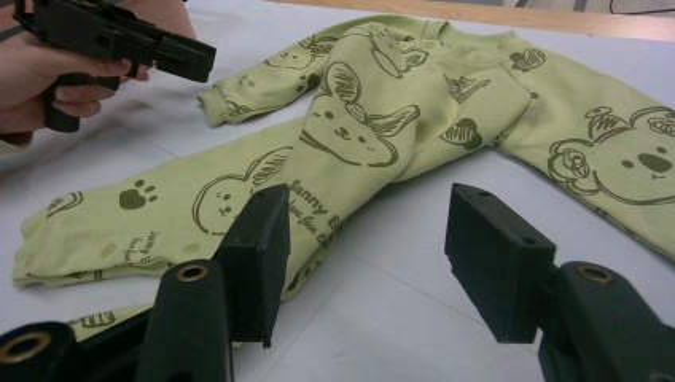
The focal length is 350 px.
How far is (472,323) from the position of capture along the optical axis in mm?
159

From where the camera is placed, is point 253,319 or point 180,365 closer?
point 180,365

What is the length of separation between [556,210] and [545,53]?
0.163 m

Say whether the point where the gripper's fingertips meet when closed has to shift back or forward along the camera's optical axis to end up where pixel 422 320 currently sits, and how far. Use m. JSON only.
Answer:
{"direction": "forward", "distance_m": 0.052}

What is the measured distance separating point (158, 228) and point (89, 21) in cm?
15.4

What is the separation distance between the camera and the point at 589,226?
182 millimetres

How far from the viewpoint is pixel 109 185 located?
0.902ft

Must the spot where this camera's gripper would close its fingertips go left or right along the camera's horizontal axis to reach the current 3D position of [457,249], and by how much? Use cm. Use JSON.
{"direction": "right", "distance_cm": 2.5}

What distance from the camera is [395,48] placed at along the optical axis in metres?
0.309

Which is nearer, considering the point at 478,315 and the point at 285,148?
the point at 478,315

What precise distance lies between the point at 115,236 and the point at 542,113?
0.292 metres

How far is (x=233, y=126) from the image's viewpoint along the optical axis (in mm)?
302

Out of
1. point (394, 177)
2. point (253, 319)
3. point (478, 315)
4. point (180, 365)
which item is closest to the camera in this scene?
point (180, 365)

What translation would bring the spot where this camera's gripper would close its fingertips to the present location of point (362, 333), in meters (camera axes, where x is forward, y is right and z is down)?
(0.052, 0.003, 0.062)

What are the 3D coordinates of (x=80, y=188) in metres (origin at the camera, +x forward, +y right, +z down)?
(0.278, -0.208, -0.001)

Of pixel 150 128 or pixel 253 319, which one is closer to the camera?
pixel 253 319

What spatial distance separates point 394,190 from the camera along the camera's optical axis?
22.2 cm

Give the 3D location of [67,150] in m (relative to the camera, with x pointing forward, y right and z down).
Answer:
(0.322, -0.252, -0.037)

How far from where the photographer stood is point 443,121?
0.247 m

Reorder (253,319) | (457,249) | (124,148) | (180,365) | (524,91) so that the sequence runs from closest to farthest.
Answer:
(180,365), (253,319), (457,249), (524,91), (124,148)

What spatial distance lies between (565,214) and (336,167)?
0.423 feet

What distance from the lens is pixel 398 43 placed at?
0.338 metres

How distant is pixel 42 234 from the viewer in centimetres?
21.8

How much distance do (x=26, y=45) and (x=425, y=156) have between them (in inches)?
11.74

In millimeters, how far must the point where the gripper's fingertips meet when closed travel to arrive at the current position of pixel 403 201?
107

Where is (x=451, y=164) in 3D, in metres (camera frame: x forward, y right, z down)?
(0.229, 0.076, -0.017)

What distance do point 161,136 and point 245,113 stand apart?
0.273 feet
